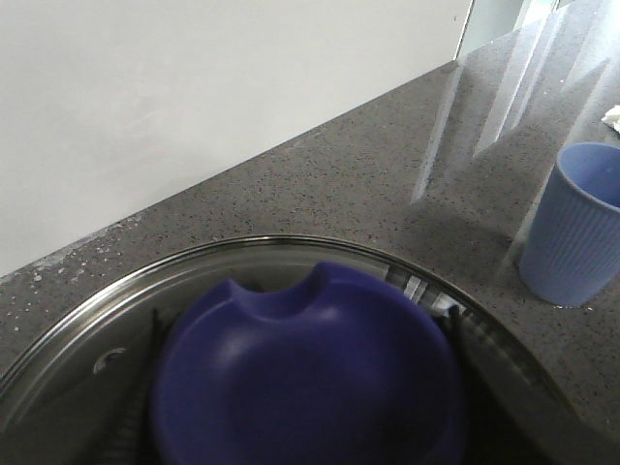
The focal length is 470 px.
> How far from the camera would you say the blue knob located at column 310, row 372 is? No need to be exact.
About 9 centimetres
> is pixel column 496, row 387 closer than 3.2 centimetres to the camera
No
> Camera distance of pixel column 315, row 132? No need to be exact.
About 52 centimetres
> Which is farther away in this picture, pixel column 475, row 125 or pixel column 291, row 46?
Pixel column 475, row 125
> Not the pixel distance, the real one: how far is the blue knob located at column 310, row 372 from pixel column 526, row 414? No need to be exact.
About 4 centimetres
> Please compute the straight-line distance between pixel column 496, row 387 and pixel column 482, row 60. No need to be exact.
About 69 centimetres
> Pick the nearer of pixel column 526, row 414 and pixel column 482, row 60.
Pixel column 526, row 414
